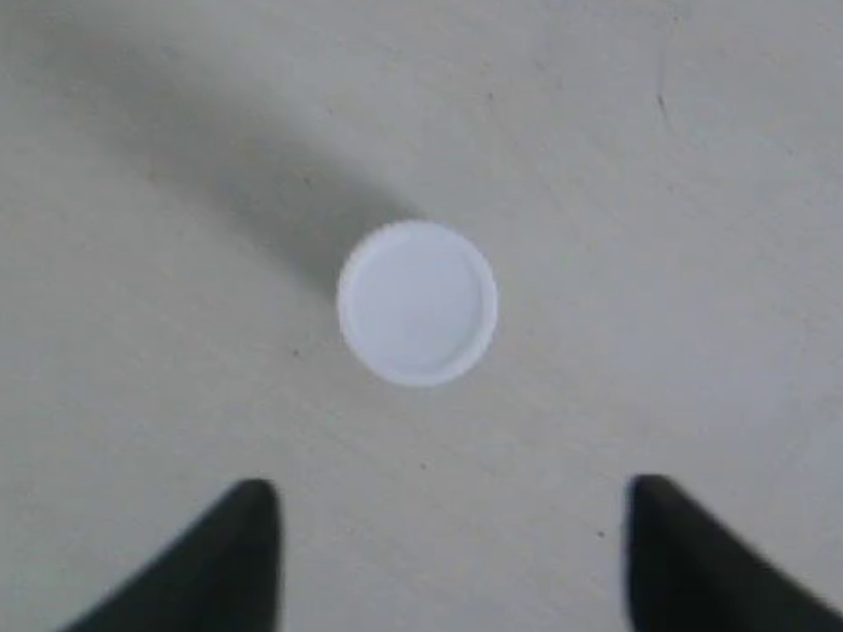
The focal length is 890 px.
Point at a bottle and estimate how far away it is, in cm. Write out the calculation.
Location: (416, 302)
Opposite edges: (417, 220), (417, 385)
Size in the image = 385 − 220 = 165 px
Physical size ≈ 3.7 cm
Depth = focal length × physical size ÷ size in the image = 890 × 3.7 ÷ 165 = 20.0 cm
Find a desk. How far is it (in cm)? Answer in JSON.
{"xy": [791, 175], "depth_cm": 26.6}
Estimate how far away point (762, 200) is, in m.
0.266
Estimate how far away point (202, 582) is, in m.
0.088
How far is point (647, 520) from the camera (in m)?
0.104
